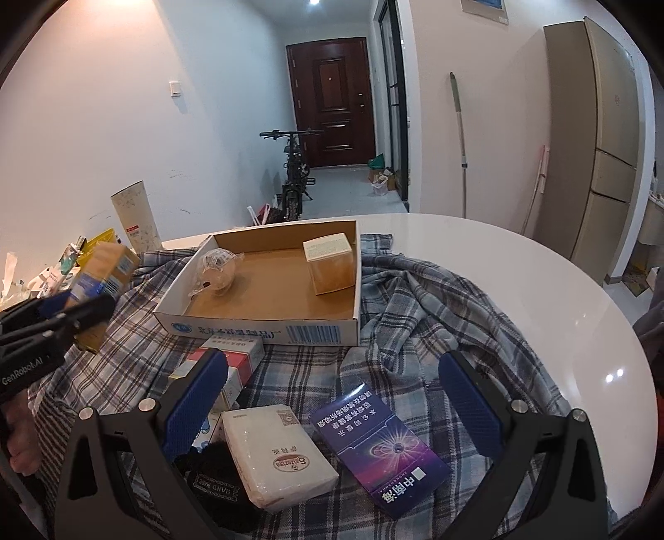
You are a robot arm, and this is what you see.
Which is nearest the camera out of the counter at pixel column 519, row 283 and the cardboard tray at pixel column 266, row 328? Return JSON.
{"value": "cardboard tray"}

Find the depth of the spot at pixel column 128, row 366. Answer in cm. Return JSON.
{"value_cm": 23.0}

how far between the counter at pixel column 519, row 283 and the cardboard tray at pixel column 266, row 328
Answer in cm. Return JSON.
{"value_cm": 33.7}

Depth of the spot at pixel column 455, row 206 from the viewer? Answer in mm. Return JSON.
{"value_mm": 1380}

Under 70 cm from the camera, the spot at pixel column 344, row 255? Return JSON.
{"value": true}

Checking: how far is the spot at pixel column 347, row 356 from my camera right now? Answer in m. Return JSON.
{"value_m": 0.222}

